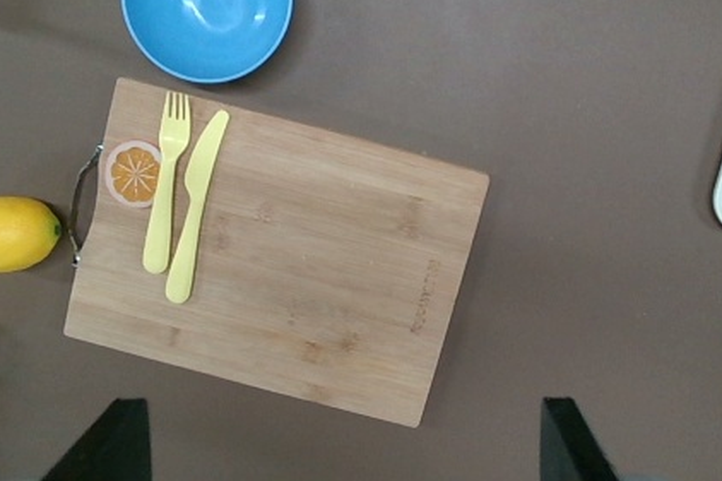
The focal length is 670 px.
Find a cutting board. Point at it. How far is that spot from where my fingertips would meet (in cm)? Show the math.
Where the fingertips would meet: at (347, 411), depth ~ 16.4 cm
Cutting board: at (332, 273), depth ~ 57.9 cm
Forward = object depth - fingertip depth = 57.9 - 16.4 = 41.5 cm
Right of the fingertips ~ -3.9 cm
Down from the fingertips ~ 3.5 cm
Total distance = sqrt(forward**2 + right**2 + down**2) = sqrt(41.5**2 + (-3.9)**2 + 3.5**2) = 41.8 cm
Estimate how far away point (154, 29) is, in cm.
53.9
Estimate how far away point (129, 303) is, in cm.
58.5
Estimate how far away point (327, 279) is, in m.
0.58
